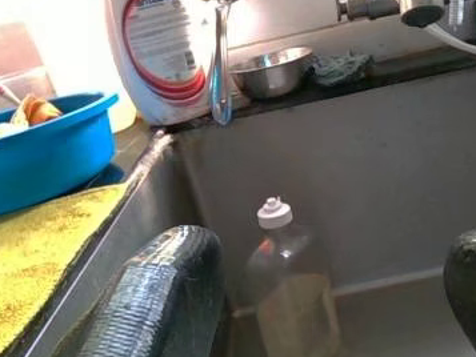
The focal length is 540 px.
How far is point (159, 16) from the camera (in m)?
0.481
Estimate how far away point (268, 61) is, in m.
0.536
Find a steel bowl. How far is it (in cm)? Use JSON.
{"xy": [270, 75], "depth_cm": 49.7}
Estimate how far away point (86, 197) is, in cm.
37.0
